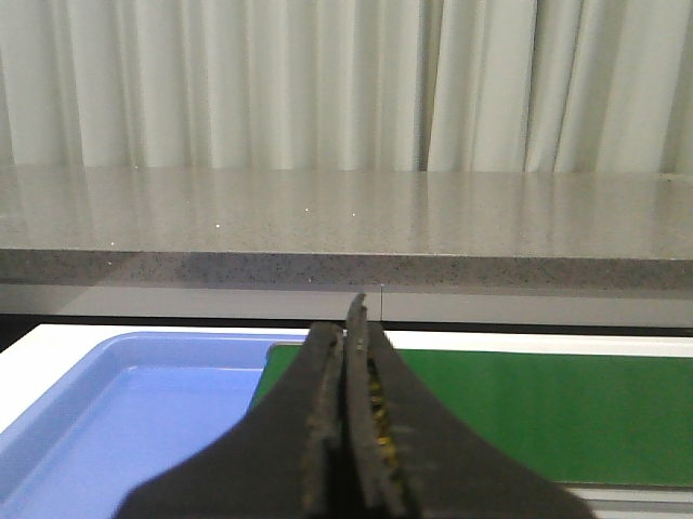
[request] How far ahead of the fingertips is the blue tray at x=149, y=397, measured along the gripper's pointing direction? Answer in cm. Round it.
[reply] about 30 cm
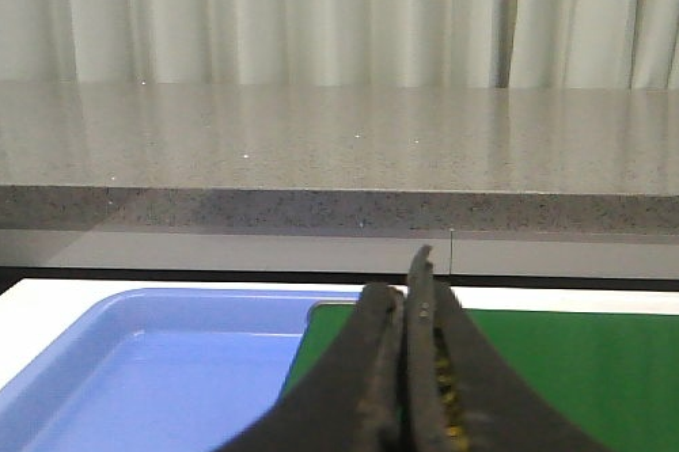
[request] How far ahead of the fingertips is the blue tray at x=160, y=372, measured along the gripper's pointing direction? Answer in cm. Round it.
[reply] about 30 cm
